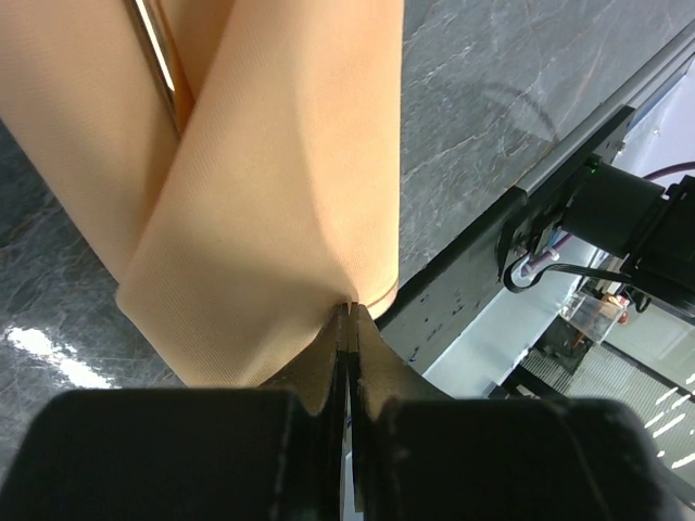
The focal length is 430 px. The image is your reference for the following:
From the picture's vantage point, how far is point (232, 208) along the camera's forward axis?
0.323 ft

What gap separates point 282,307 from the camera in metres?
0.126

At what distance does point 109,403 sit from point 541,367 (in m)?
4.550

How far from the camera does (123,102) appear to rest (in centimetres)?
7.7

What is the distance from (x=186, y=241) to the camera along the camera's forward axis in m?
0.096

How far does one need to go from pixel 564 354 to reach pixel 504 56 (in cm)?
430.6

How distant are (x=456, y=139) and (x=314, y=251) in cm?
10.2

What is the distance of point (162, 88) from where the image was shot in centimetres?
8.1

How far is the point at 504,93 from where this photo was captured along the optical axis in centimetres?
19.9

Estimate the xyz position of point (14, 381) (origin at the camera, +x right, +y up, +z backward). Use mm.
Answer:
(-79, -28, -98)

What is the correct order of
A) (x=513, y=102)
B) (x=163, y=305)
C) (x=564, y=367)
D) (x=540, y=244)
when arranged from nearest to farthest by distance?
(x=163, y=305) → (x=513, y=102) → (x=540, y=244) → (x=564, y=367)

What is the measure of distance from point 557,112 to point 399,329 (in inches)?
6.61

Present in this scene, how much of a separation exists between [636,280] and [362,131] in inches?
11.52

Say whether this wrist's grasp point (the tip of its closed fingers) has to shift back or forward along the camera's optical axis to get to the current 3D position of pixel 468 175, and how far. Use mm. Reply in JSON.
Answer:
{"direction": "forward", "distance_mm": 68}

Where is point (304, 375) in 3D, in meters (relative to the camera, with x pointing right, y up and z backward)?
(-0.010, -0.023, -0.086)

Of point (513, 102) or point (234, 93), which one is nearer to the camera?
point (234, 93)

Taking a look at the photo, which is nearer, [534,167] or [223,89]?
[223,89]

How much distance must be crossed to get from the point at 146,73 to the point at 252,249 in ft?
0.149

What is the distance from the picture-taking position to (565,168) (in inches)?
12.81

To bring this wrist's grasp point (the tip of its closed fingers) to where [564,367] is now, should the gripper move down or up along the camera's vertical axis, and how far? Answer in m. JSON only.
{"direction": "down", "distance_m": 0.974}

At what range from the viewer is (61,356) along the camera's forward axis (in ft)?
0.338

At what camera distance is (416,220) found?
0.202 metres

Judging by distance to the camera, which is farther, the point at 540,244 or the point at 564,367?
the point at 564,367

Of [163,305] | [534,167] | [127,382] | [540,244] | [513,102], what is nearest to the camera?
[163,305]

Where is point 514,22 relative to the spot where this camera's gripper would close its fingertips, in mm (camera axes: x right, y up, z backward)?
(67, 117, -23)

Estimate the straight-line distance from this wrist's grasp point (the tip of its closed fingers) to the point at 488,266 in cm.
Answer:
19.9

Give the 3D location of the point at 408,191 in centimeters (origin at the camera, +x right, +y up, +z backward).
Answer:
(2.4, 3.0, -18.2)
